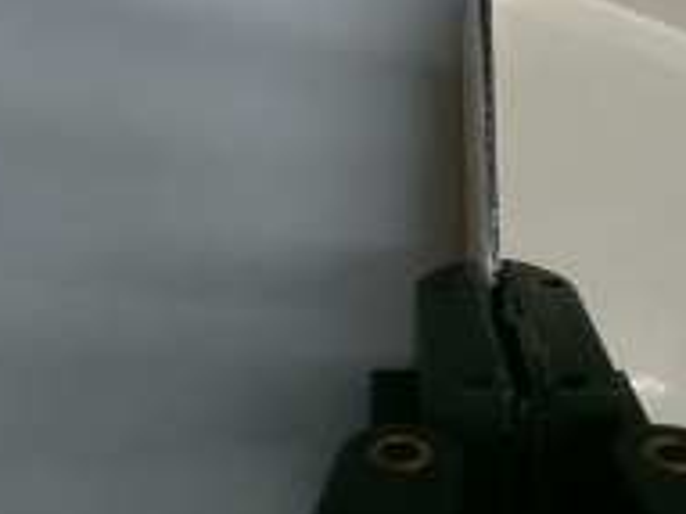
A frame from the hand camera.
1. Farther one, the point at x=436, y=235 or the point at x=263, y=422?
The point at x=436, y=235.
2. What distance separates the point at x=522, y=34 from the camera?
19.5 cm.
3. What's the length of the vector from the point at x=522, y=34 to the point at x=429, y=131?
5.6 cm.
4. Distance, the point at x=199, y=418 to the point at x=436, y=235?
5.7 cm.
